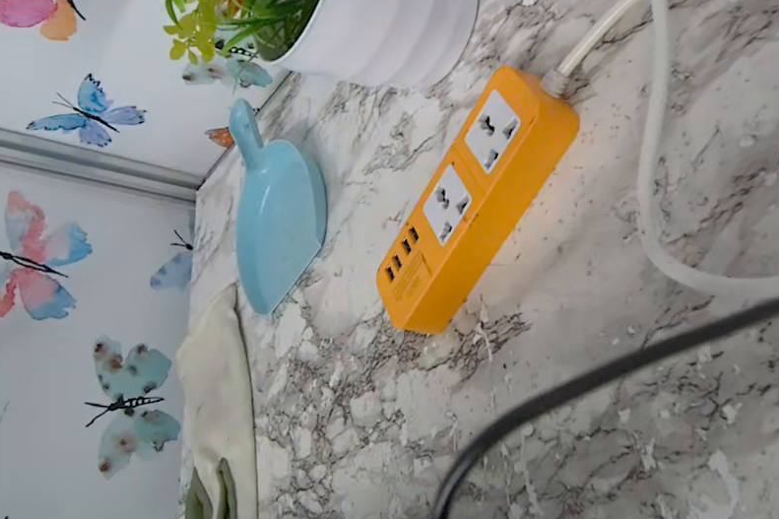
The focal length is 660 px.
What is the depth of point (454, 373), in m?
0.396
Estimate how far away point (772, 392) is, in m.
0.250
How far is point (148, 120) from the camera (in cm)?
79.6
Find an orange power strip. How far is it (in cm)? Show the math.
Location: (513, 141)
Edge pixels: (398, 327), (543, 91)
Size in the image = sqrt((543 - 398)^2 + (327 - 91)^2) = 277 px
Real size: about 15.5 cm
Distance = focal length * real size / size in the image = 660 * 15.5 / 277 = 36.9 cm
